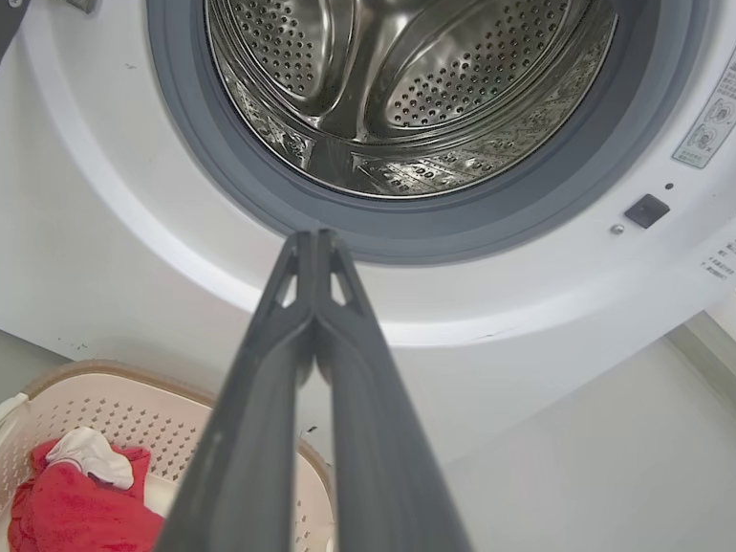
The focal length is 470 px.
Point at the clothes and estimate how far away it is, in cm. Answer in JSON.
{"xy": [81, 518], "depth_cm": 39.5}
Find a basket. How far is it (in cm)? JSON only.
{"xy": [135, 408], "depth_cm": 44.8}
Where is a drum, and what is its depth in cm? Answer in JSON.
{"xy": [412, 31], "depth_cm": 64.9}
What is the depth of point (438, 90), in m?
0.695
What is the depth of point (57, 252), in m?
0.416
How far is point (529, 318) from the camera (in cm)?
39.9
